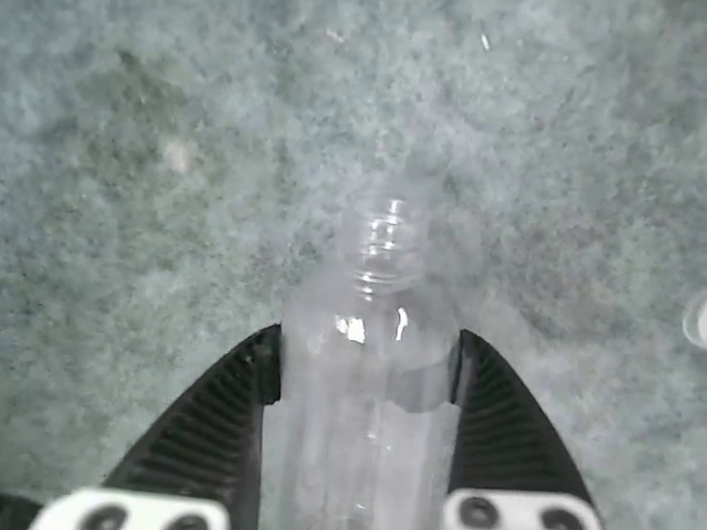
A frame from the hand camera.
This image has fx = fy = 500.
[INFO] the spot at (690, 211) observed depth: 13cm
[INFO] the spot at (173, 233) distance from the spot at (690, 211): 13cm
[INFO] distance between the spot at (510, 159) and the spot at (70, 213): 11cm
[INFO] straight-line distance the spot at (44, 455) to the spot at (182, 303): 8cm
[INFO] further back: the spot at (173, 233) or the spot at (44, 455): The spot at (44, 455)
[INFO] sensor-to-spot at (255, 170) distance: 12cm
